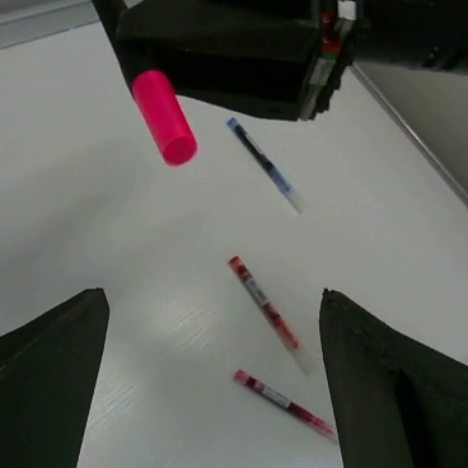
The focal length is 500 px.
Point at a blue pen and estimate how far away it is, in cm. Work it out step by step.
Location: (272, 172)
Opposite edges: (229, 120), (303, 209)
Span in the image = sqrt((303 - 229)^2 + (209 - 120)^2) = 116 px
Physical span ≈ 13.9 cm
Depth = focal length * physical span / span in the image = 500 * 13.9 / 116 = 59.9 cm
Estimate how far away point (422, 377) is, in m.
0.081
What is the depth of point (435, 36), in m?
0.224
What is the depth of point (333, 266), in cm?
58.0
